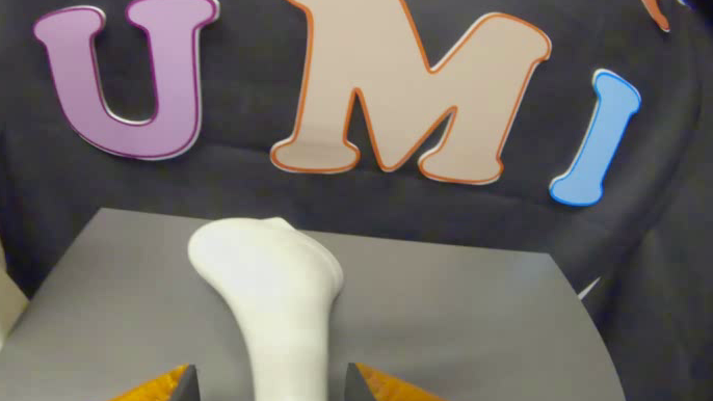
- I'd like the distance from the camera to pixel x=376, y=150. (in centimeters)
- 42.2 centimeters
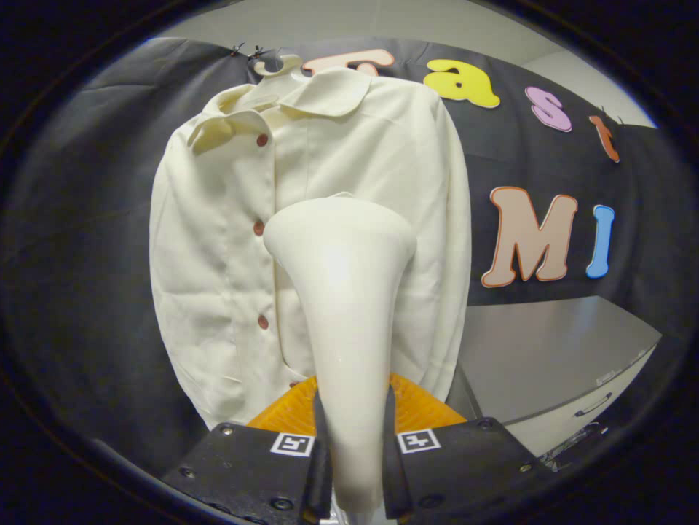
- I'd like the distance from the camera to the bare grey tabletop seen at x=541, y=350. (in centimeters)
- 24.4 centimeters
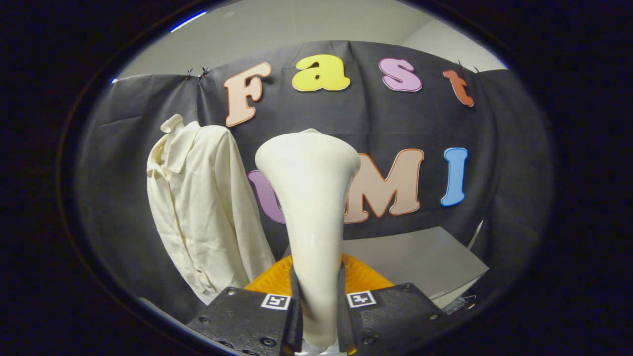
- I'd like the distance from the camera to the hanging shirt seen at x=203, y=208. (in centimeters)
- 24.7 centimeters
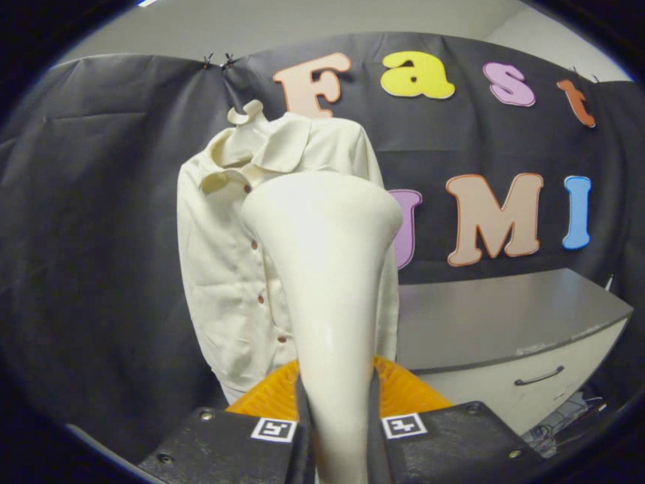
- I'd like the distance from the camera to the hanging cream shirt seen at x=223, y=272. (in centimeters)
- 38.9 centimeters
